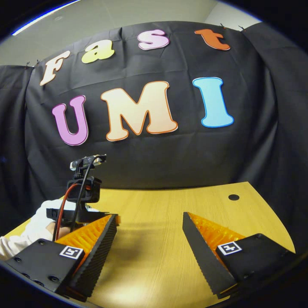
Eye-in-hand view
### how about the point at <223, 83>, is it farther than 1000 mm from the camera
no

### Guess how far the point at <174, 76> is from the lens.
around 667 mm

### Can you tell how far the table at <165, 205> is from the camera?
around 620 mm

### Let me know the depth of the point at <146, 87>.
around 687 mm

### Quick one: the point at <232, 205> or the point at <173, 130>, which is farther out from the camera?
the point at <173, 130>

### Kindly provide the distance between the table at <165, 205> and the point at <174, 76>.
around 801 mm

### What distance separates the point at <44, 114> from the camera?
around 706 mm

